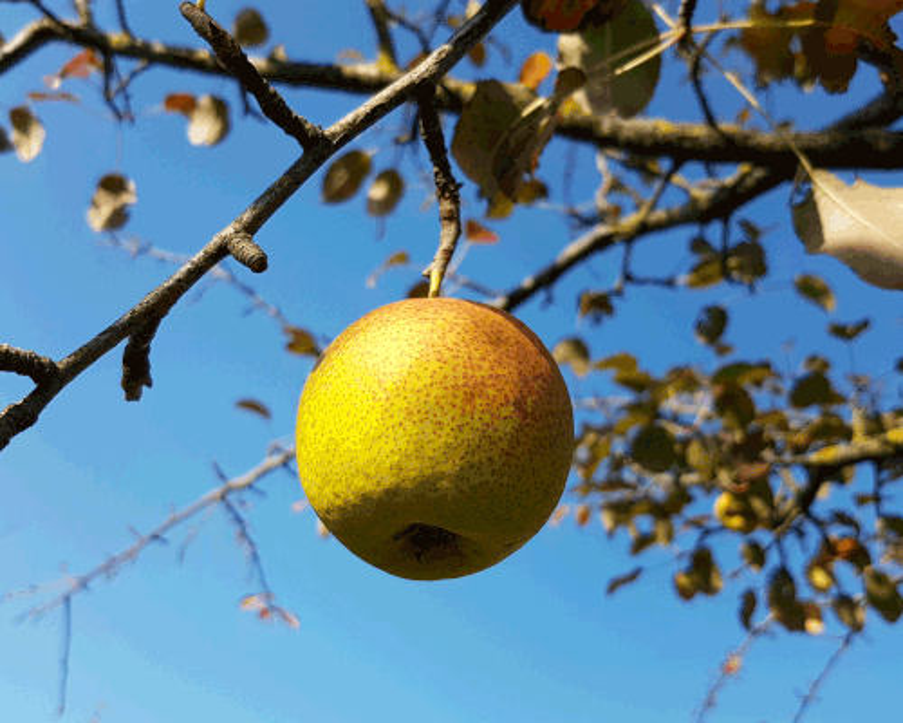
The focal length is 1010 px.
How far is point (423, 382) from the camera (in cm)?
24.2
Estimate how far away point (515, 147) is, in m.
0.323
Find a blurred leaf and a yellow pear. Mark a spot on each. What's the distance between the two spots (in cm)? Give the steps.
Blurred leaf: pixel (111, 203), depth: about 49.0 cm
Yellow pear: pixel (434, 436), depth: about 23.6 cm
Gap across the image: about 18.7 cm
Depth gap = 49.0 - 23.6 = 25.4 cm
Straight-line distance = sqrt(gap across the image^2 + depth gap^2) = sqrt(18.7^2 + 25.4^2) = 31.5 cm
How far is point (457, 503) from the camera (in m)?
0.237
